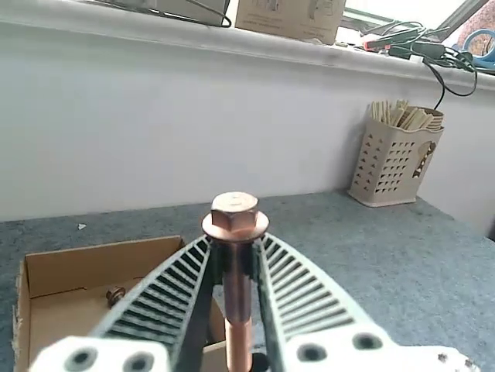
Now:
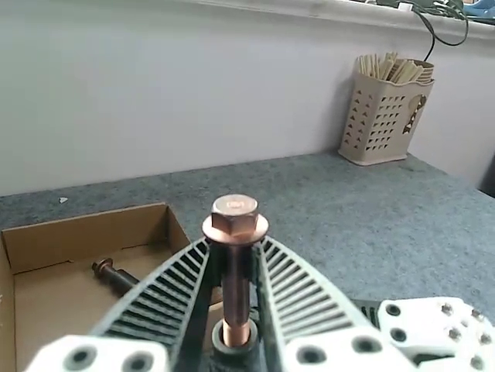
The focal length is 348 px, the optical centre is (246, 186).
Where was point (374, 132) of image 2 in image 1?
[384, 175]
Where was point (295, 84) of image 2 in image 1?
[308, 126]
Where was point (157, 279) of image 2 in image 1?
on the gripper
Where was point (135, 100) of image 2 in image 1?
[157, 135]
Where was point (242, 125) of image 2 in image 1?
[256, 163]
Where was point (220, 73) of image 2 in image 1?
[238, 113]
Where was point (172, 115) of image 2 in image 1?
[190, 150]
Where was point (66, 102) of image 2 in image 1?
[93, 135]
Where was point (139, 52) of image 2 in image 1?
[164, 92]
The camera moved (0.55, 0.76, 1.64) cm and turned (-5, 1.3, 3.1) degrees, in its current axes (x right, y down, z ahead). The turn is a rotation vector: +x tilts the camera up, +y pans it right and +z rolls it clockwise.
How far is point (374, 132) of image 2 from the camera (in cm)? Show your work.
Match in image 1: (384, 175)
Lens distortion: small
Without the rotation = (384, 175) rotated by (5, -1.3, -3.1) degrees = (374, 137)
Parallax in y = 137 − 132 = 5 px, too small to triangulate
Estimated depth ≈ 61.4 cm
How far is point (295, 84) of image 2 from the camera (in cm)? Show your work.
Match in image 1: (308, 126)
Lens distortion: small
Without the rotation = (308, 126) rotated by (5, -1.3, -3.1) degrees = (297, 91)
Parallax in y = 91 − 84 = 7 px, too small to triangulate
Estimated depth ≈ 57.3 cm
